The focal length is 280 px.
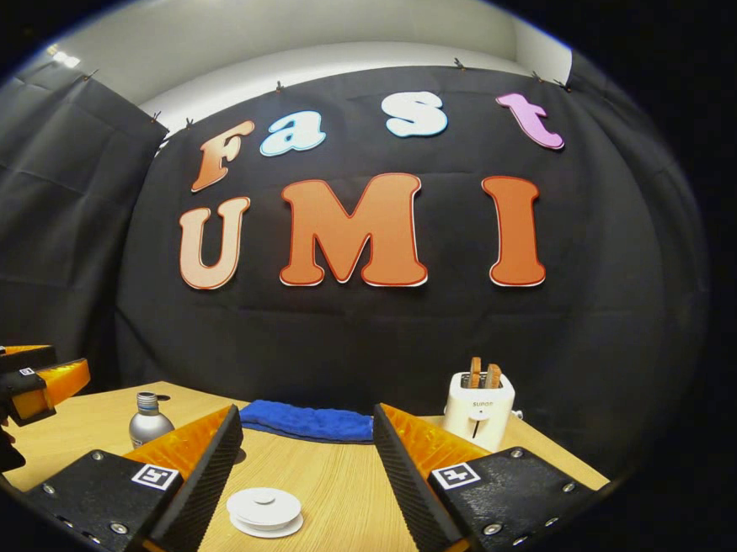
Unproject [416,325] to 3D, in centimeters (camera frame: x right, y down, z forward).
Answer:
(11.4, 12.6, 60.9)

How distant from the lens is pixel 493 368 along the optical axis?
18.08 inches

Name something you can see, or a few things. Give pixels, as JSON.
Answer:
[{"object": "white teacup lid", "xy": [264, 510]}]

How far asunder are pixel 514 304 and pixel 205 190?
1.049 m

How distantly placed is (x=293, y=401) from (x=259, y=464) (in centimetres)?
29.6

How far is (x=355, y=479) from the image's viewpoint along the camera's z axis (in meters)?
0.328

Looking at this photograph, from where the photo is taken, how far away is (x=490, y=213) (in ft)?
1.917

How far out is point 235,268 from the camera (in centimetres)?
70.7

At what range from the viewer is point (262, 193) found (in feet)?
2.433

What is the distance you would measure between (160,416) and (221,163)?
0.982 meters

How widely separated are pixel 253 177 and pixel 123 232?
632 mm

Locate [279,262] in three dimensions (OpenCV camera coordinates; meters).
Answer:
(-0.236, -0.044, 0.688)

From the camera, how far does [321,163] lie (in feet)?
2.358

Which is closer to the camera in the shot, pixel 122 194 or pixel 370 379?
pixel 370 379

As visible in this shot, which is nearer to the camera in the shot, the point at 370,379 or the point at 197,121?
the point at 370,379

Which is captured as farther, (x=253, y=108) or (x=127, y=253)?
(x=253, y=108)

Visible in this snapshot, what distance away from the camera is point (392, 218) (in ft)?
2.088

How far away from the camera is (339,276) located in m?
0.650
